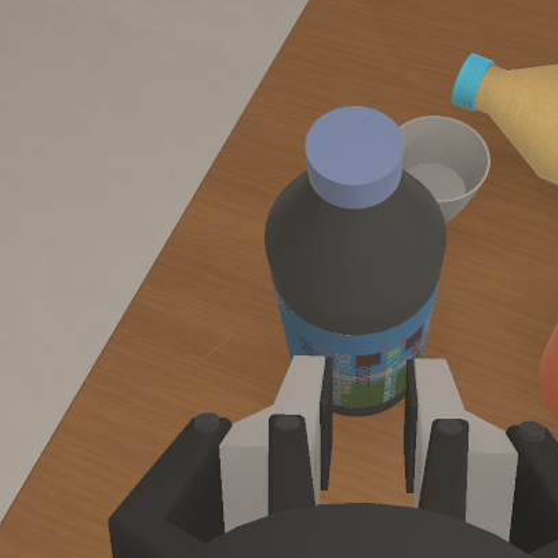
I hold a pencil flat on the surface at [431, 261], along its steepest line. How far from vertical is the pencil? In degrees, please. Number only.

29

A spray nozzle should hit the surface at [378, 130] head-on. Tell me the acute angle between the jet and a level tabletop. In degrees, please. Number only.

90

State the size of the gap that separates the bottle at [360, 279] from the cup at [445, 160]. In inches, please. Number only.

1.6

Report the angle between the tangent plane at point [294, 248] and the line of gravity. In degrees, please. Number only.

31

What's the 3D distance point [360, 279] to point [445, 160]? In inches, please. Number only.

7.5

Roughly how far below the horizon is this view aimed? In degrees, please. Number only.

62

